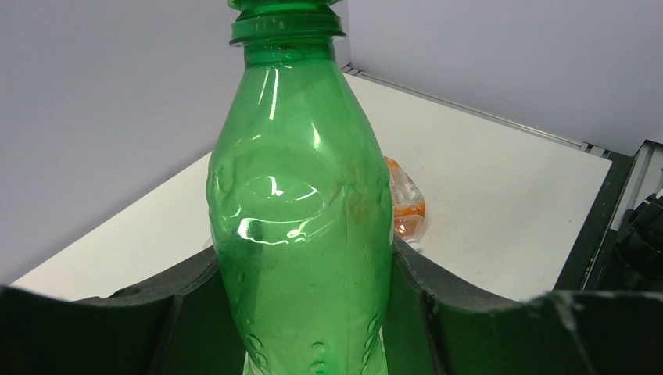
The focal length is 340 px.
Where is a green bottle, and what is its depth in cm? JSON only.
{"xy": [300, 198], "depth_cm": 8.1}
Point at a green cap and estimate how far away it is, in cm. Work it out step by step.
Location: (272, 19)
Edge pixels: (234, 22), (338, 17)
Size in the image = √((338 − 234)² + (22 − 17)²) = 104 px
Actual size ≈ 2.6 cm
Distance = focal length × actual size ÷ size in the image = 340 × 2.6 ÷ 104 = 8.5 cm
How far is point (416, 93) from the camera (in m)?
0.902
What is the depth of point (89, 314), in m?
0.033
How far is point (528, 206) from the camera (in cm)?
58.8
